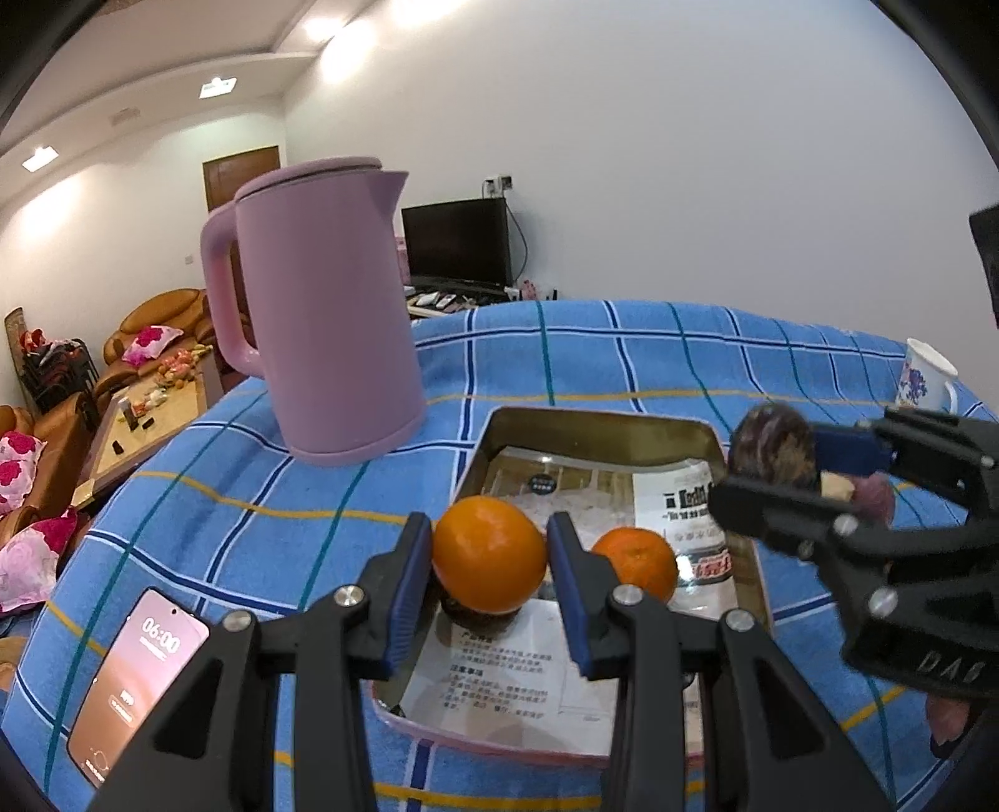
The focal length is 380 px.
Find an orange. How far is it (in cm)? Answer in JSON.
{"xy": [491, 556], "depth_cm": 10.6}
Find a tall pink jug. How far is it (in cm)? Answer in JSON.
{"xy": [334, 356], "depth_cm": 25.1}
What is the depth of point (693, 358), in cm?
36.1
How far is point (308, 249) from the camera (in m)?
0.209
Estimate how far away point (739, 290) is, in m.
1.123
